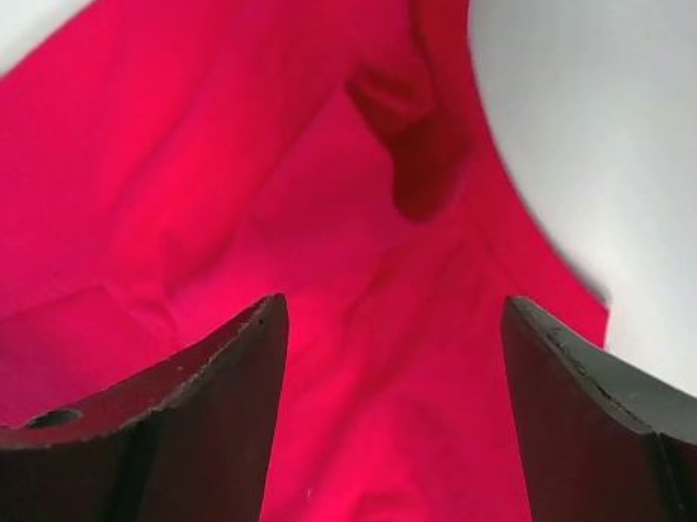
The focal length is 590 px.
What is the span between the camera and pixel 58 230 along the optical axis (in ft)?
1.128

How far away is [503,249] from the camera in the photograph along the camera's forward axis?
249 millimetres

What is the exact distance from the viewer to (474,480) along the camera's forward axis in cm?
29.7

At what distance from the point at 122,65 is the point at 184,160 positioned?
0.051 m

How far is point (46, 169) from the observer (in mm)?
329

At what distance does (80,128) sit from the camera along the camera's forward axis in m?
0.310

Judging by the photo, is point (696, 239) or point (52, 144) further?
point (52, 144)

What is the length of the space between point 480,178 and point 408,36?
0.063 m

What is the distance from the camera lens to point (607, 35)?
214 millimetres

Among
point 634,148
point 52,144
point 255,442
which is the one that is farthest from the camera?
point 52,144

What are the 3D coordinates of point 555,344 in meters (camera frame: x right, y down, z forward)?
(0.039, 0.016, 0.110)

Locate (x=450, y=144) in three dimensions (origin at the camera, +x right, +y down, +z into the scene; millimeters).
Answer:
(41, -48, 239)

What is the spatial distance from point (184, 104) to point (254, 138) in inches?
1.50

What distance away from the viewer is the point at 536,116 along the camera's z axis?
0.231 m

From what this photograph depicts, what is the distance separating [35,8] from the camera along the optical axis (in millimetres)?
298

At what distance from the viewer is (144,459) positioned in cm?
7.2

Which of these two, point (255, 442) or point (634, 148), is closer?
point (255, 442)

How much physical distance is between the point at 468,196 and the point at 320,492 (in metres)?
0.201

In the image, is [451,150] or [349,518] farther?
[349,518]

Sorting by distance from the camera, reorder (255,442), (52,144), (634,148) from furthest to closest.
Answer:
(52,144) > (634,148) > (255,442)

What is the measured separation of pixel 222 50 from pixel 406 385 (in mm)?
179

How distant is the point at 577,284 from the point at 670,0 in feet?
0.368

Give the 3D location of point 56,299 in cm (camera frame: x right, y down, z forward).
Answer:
(-17.7, 2.3, 36.7)
